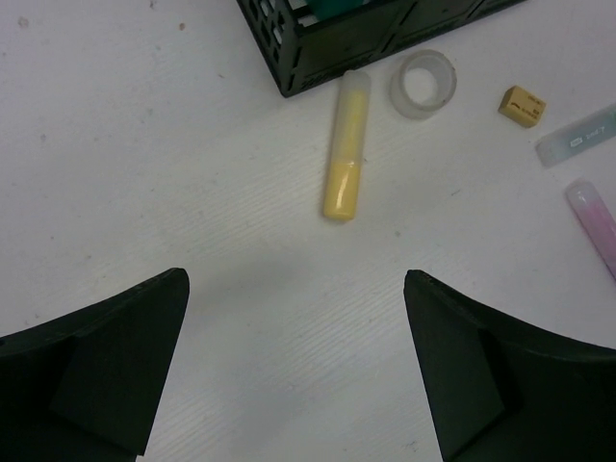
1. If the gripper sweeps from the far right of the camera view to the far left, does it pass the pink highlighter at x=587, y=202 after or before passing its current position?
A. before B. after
A
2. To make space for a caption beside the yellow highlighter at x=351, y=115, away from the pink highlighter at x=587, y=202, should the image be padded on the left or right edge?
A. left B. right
A
